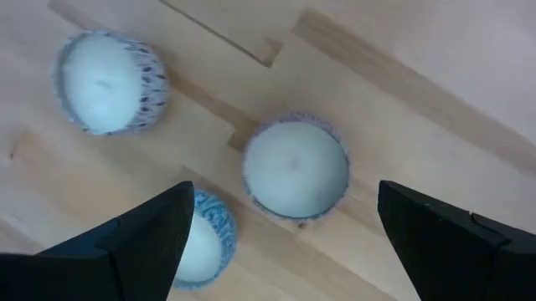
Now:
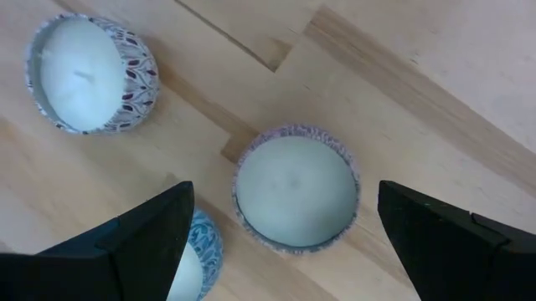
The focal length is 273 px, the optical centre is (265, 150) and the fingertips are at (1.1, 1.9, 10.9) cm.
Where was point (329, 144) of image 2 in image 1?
[321, 126]
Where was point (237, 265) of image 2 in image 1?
[249, 241]
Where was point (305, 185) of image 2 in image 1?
[304, 164]
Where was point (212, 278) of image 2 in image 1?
[229, 252]
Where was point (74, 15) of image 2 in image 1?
[93, 32]
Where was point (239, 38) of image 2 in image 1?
[235, 41]
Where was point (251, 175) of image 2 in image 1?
[257, 158]
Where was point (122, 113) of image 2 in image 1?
[140, 114]
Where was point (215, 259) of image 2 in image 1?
[231, 235]
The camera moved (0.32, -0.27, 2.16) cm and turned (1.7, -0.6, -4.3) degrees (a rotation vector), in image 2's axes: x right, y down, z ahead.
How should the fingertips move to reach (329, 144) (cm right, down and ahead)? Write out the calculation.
Match in image 1: (321, 126)
Lens distortion: small
Corrected for the turn = (321, 126) rotated by (-1.7, 0.6, 4.3) degrees = (325, 138)
Disparity in y = 138 − 144 = -6 px, too small to triangulate
Depth ≈ 12.2 cm
Right of the camera = (x − centre x) × depth ÷ focal length = (329 − 265) × 12.2 ÷ 273 = 2.9 cm
Down from the camera = (y − centre y) × depth ÷ focal length = (144 − 150) × 12.2 ÷ 273 = -0.3 cm
From the fingertips = (right, down, depth) − fingertips = (2.9, -0.3, 12.2) − (1.1, 1.9, 10.9) = (1.8, -2.2, 1.3) cm
Between the fingers? no
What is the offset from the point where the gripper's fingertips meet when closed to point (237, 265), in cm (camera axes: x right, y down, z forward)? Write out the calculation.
Match in image 1: (249, 241)
Lens distortion: small
Corrected for the turn = (249, 241) rotated by (-1.7, 0.6, 4.3) degrees = (245, 249)
Disparity in y = 249 − 265 = -16 px
Pixels from centre = 249 − 150 = 99 px
Depth = (focal length × move down − pixels from centre × move ahead) ÷ disparity = (273 × (-0.27) − 99 × 2.16) ÷ (-16) = (-73.71 − 213.84) ÷ (-16) = -287.55 ÷ (-16) = 18.0 cm
Right of the camera = (x − centre x) × depth ÷ focal length = (237 − 265) × 18.0 ÷ 273 = -1.8 cm
Down from the camera = (y − centre y) × depth ÷ focal length = (265 − 150) × 18.0 ÷ 273 = 7.6 cm
From the fingertips = (right, down, depth) − fingertips = (-1.8, 7.6, 18.0) − (1.1, 1.9, 10.9) = (-2.9, 5.7, 7.1) cm
Between the fingers? no
